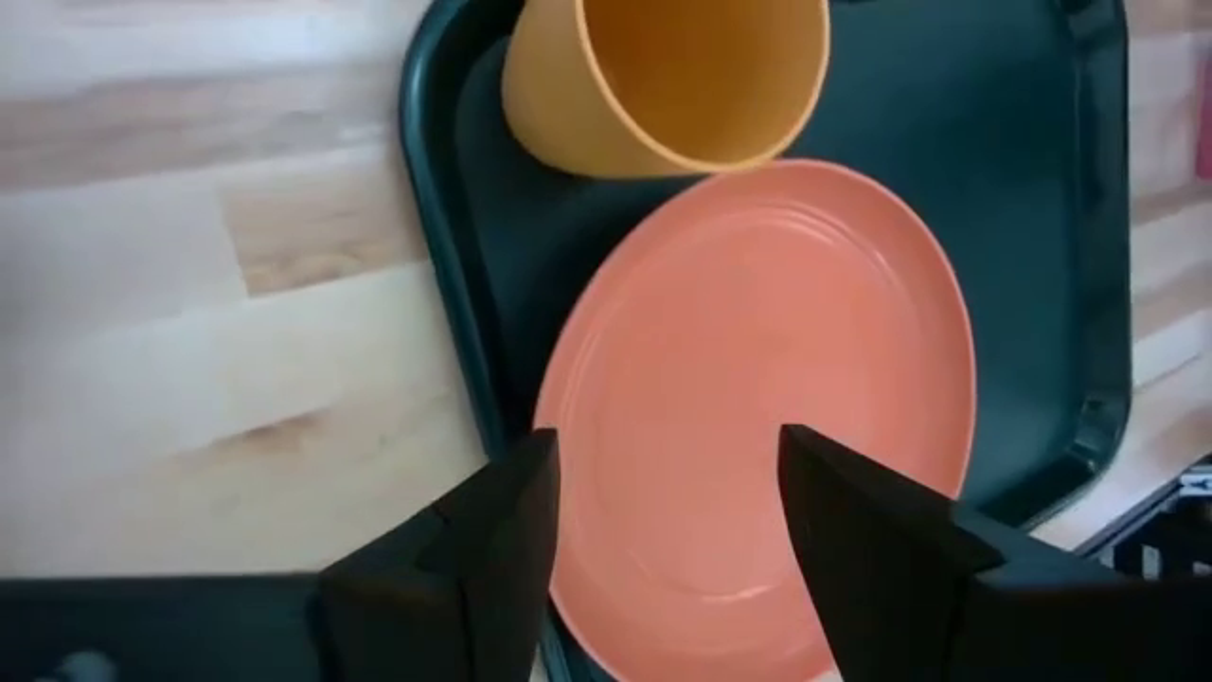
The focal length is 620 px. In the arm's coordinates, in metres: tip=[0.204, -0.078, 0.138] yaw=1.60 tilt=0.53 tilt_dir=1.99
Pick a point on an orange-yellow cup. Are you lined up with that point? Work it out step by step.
Orange-yellow cup: pixel (658, 86)
Going straight down, the gripper lands at: (462, 347)
Offset right in the image ~ 0.066 m
Offset up in the image ~ 0.094 m
Image right, in the arm's axes = (cos(yaw), sin(yaw)) = (cos(1.60), sin(1.60)) = (-0.029, 1.000)
Image up, in the arm's axes = (-sin(yaw), cos(yaw)) = (-1.000, -0.029)
Move = offset right * image right + offset up * image up = 0.066 * (-0.029, 1.000) + 0.094 * (-1.000, -0.029) = (-0.096, 0.063) m
Target = tip + move = (0.204, -0.078) + (-0.096, 0.063) = (0.108, -0.015) m
Length of the move = sqrt((-0.096)**2 + 0.063**2) = 0.115 m
Lined up (within 0.02 m)? 0.115 >= 0.02, so no
